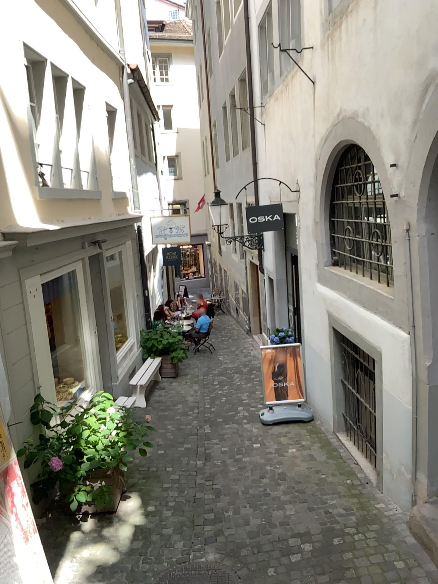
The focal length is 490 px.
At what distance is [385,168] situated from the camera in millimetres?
4031

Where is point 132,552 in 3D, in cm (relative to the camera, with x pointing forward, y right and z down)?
(433, -78, 232)

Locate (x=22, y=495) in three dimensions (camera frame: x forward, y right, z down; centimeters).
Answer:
(270, -109, 113)

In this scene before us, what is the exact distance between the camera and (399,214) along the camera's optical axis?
3.98 metres

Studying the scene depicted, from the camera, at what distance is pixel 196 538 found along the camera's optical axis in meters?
4.50

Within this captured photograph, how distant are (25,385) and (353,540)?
3.35m

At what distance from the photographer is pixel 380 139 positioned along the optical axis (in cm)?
408

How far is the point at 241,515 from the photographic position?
187 inches

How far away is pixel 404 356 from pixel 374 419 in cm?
96

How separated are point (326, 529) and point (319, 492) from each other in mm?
613

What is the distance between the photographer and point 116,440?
4.92m

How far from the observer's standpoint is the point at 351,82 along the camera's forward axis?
4609 millimetres

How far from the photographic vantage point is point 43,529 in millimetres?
4629

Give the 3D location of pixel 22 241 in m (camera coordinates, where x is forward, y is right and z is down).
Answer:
(4.81, -1.94, -0.48)

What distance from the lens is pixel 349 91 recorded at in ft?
15.3

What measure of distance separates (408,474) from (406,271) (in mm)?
1833
